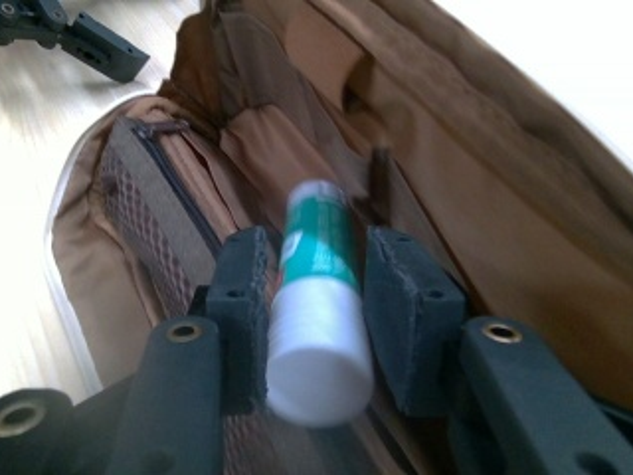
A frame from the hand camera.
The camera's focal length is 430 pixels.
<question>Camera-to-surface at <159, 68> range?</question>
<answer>10.0 in</answer>
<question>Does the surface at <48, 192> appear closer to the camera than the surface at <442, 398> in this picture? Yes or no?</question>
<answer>no</answer>
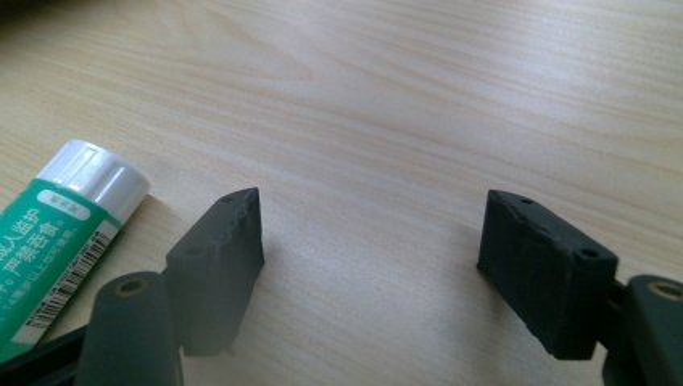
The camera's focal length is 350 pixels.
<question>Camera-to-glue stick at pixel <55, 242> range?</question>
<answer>3.5 in</answer>
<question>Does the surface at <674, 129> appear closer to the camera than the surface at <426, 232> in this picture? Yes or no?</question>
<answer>no</answer>
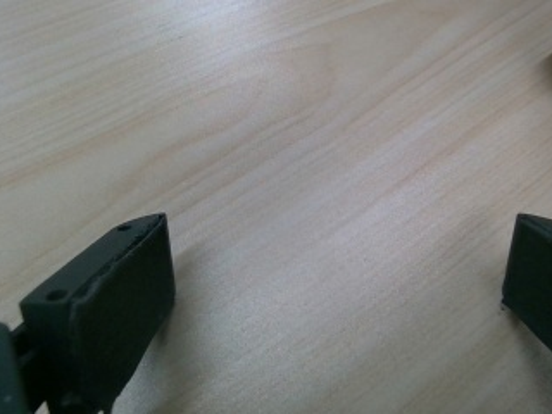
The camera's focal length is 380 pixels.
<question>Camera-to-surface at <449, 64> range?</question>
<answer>5.6 in</answer>
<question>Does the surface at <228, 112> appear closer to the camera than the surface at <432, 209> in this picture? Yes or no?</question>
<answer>no</answer>
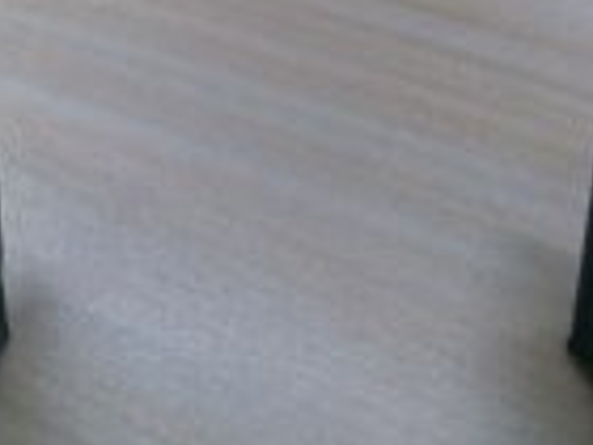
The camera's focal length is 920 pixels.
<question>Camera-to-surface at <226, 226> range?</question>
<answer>4.5 in</answer>
